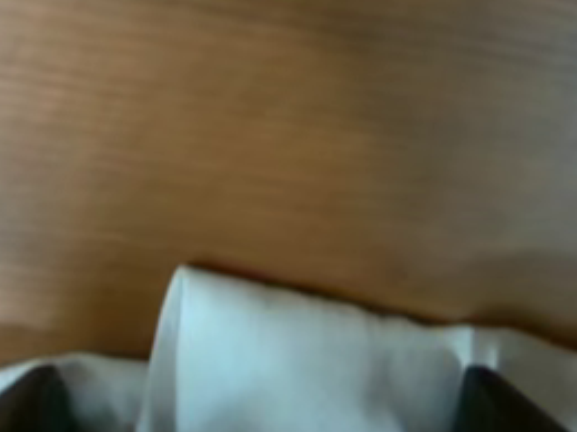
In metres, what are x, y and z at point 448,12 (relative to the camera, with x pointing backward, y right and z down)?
(-0.089, 0.020, -0.026)

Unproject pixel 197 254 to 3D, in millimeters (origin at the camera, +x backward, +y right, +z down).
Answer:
(-97, -12, 5)

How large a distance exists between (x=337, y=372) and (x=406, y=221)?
0.02 meters

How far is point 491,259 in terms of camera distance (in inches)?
4.11

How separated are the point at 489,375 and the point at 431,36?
0.04 m

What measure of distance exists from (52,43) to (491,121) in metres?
0.06

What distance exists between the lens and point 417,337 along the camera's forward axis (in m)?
0.10

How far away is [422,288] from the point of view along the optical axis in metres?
0.10

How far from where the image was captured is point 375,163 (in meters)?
0.10

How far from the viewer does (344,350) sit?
0.10m

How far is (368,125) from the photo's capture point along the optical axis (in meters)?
0.09

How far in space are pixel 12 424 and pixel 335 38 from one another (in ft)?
0.19

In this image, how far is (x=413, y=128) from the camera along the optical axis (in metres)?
0.10

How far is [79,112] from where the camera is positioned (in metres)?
0.09

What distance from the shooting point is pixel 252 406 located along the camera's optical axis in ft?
0.31

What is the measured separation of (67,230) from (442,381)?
0.05 metres

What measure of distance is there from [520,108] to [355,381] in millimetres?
42

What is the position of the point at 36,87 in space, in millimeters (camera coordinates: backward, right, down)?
(-85, -30, -16)
